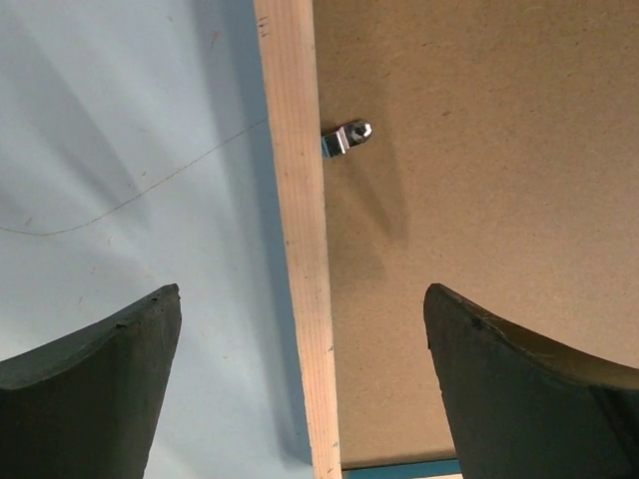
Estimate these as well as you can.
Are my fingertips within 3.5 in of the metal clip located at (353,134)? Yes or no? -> yes
